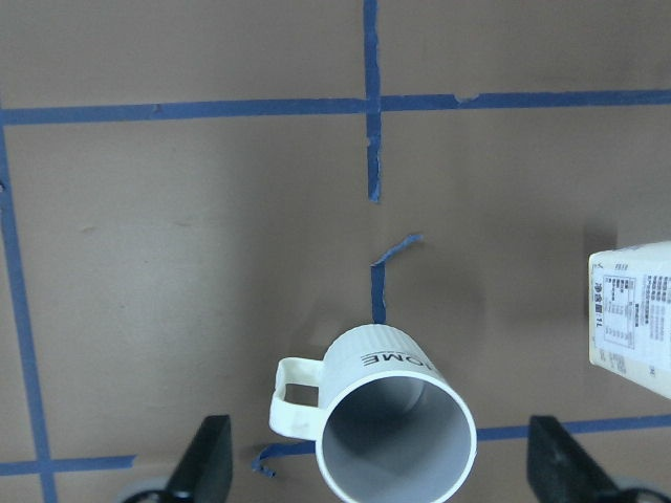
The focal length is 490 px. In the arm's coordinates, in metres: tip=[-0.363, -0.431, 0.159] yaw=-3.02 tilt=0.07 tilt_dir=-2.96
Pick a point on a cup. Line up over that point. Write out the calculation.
Cup: at (392, 432)
Where the gripper would land: (340, 309)
Offset right in the picture ≈ 0.032 m
Offset up in the picture ≈ -0.083 m
Picture right, in the arm's axes = (cos(yaw), sin(yaw)) = (cos(-3.02), sin(-3.02)) = (-0.993, -0.121)
Picture up, in the arm's axes = (-sin(yaw), cos(yaw)) = (0.121, -0.993)
Move = offset right × picture right + offset up × picture up = 0.032 × (-0.993, -0.121) + (-0.083) × (0.121, -0.993) = (-0.042, 0.079) m
New position = tip + move = (-0.363, -0.431) + (-0.042, 0.079) = (-0.405, -0.352) m
Distance to move = √((-0.042)² + 0.079²) = 0.089 m
Lined up before the move (within 0.02 m)? 0.089 ≥ 0.02, so no
